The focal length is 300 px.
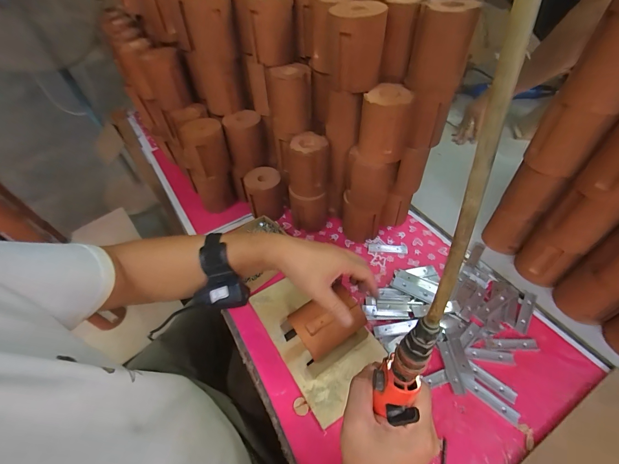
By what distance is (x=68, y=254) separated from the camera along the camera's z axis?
34.1 centimetres

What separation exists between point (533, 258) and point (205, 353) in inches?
26.11

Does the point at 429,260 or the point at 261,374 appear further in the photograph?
the point at 429,260

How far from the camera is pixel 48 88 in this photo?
4.100ft

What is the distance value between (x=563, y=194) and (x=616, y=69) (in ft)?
0.55

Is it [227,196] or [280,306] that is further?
[227,196]

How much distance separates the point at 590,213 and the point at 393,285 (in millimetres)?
300

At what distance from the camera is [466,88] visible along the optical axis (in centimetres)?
98.0

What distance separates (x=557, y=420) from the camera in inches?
16.19

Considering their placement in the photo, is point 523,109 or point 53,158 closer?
point 523,109

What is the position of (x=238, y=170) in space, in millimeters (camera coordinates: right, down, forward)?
(-155, -134, 656)

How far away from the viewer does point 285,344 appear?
0.50 metres

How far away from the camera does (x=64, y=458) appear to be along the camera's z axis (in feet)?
0.66

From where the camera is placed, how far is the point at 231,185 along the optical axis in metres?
0.68

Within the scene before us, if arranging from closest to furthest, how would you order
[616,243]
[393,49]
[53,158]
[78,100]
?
[616,243] → [393,49] → [78,100] → [53,158]

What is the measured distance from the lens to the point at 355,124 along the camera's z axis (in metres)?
0.50

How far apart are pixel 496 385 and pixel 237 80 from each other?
688 mm

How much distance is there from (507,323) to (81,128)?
274.8 cm

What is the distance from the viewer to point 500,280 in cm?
55.3

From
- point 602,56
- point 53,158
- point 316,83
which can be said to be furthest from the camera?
point 53,158

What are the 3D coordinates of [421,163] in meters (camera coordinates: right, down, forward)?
(0.201, -0.124, 0.542)

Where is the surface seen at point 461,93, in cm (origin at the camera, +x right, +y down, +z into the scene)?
(49.8, -45.4, 98.7)

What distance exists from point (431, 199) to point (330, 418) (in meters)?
0.51
